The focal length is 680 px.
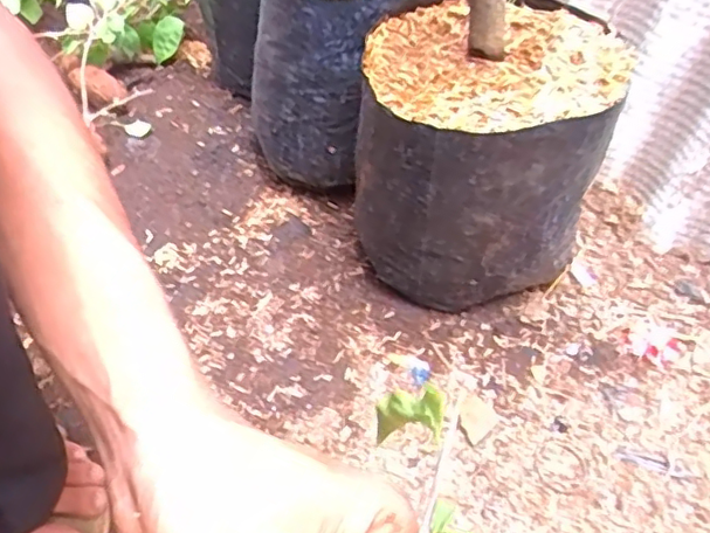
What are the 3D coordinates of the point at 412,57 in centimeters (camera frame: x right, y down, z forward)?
(3.6, -13.4, 44.0)

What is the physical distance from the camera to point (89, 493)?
375 mm

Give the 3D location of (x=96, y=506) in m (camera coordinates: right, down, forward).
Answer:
(-0.146, 0.135, 0.375)

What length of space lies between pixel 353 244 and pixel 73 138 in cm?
30.1

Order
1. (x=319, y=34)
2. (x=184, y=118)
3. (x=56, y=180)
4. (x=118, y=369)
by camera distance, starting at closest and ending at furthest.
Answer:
(x=118, y=369), (x=56, y=180), (x=319, y=34), (x=184, y=118)

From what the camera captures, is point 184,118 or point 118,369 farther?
point 184,118

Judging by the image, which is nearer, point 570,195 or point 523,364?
point 570,195

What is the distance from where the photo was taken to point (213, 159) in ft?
2.034

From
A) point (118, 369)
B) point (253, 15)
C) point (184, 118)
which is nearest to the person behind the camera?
point (118, 369)

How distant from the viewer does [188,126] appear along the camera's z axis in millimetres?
651

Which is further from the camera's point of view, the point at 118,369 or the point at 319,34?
the point at 319,34

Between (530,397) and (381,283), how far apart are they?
0.135 meters

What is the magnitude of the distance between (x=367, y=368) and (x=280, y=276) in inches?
4.17

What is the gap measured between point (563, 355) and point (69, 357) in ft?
1.163

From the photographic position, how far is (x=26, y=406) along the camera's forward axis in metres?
0.270

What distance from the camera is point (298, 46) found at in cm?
48.6

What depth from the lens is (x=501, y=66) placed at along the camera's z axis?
16.92 inches

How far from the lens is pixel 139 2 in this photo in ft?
2.235

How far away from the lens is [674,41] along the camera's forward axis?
1.691 feet

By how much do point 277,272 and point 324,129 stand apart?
117 mm

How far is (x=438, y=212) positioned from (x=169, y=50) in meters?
0.433

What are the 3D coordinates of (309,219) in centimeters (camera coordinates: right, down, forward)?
(-3.8, -3.9, 56.5)

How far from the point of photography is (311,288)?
518mm
